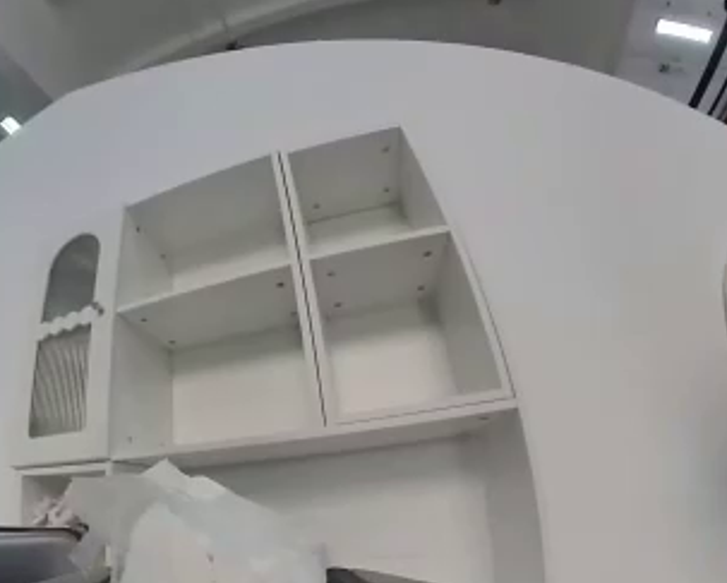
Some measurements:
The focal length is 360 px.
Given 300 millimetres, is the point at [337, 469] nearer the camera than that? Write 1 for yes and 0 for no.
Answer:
0
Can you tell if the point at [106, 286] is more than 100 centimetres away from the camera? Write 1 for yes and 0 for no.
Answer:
0
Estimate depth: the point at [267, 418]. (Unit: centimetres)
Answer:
about 76.8 centimetres
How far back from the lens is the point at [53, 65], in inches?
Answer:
about 97.2 inches
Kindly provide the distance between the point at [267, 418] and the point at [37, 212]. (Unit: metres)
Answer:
about 1.549 metres
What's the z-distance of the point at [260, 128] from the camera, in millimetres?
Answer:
about 1293 millimetres
